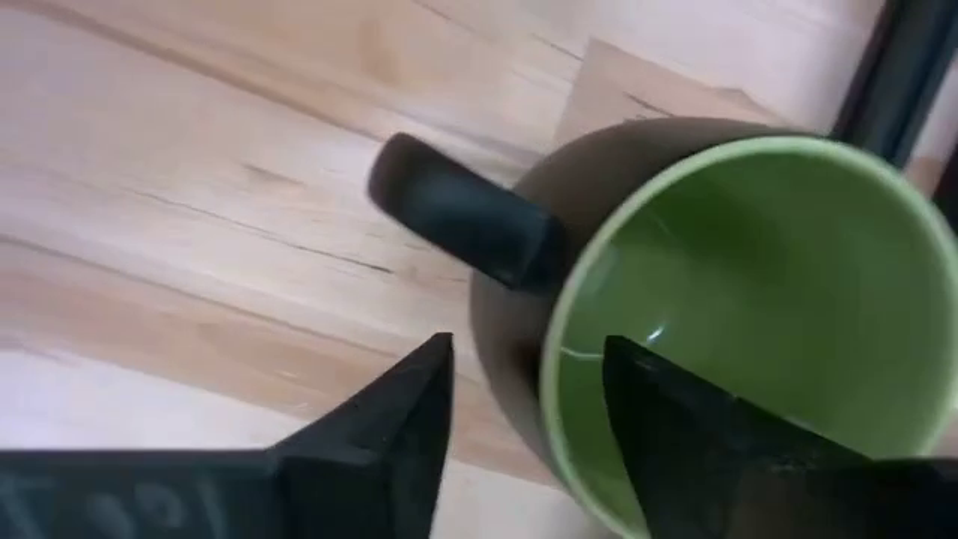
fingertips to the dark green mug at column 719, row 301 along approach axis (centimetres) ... 5.4
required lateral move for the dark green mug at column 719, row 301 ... right
